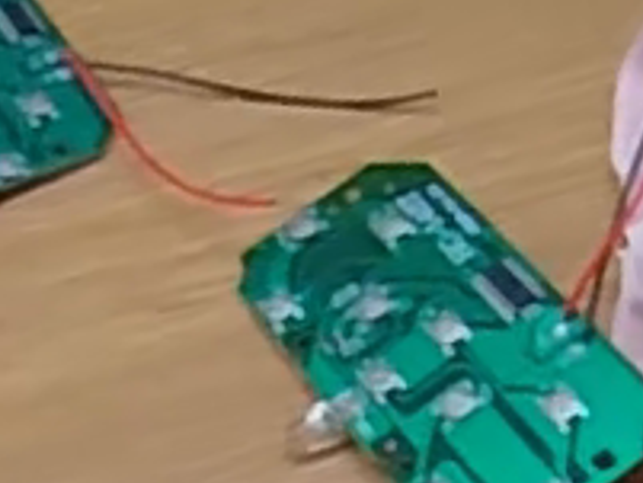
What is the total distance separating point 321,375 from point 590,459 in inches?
1.80

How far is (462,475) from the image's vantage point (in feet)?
0.858

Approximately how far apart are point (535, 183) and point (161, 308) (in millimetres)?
66

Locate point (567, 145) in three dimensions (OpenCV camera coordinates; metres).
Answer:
(0.042, -0.016, 0.311)

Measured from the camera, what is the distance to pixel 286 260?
0.970 feet

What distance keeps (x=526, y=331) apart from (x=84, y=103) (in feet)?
0.311

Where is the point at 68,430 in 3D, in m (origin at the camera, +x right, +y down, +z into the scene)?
(-0.038, 0.028, 0.282)

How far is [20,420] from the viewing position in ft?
0.928

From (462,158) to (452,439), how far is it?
0.209ft

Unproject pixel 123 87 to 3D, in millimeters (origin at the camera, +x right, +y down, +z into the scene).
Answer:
(-35, -27, 327)

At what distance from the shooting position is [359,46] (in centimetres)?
33.0

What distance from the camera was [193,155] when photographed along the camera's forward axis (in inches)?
12.44

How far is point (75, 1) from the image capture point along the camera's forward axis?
343 millimetres

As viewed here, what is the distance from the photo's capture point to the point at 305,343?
0.285 metres

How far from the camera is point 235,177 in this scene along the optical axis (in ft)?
1.025

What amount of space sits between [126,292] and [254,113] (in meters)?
0.043

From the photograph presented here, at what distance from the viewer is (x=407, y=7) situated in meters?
0.334
